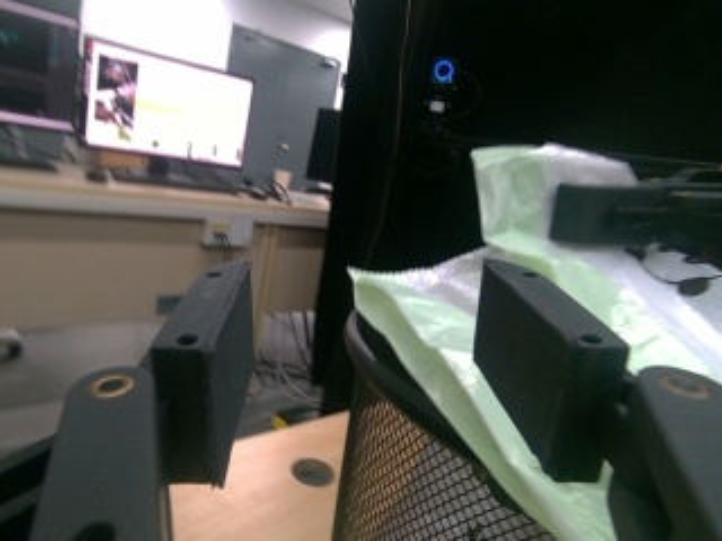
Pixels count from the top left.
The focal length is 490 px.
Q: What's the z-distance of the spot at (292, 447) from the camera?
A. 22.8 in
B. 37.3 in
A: A. 22.8 in
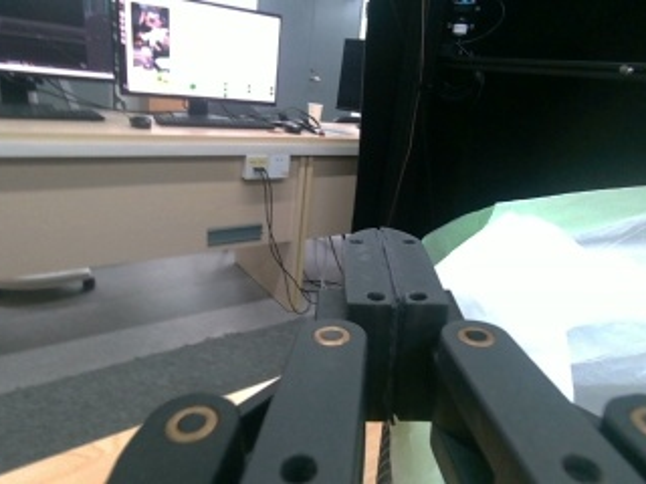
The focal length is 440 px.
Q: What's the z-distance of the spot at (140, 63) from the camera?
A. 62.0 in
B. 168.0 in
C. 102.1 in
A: A. 62.0 in
